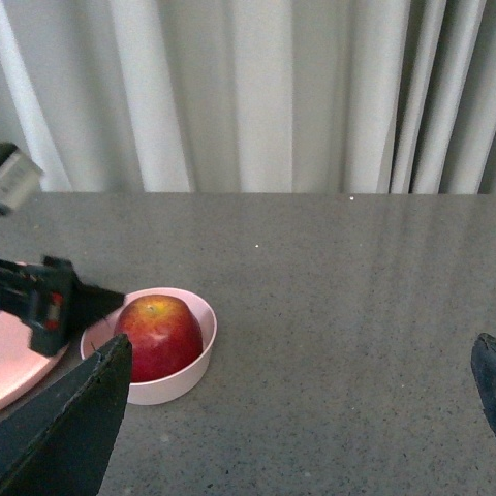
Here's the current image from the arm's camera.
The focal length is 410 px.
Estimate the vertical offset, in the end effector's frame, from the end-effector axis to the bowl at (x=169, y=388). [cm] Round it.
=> Down by 20 cm
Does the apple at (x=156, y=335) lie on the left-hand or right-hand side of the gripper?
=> Left
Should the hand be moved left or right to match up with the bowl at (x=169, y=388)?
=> Left
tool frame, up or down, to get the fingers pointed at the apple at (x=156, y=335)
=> Down
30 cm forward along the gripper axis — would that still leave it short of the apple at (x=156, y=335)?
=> Nope
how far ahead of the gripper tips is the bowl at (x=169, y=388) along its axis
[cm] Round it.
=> 17 cm
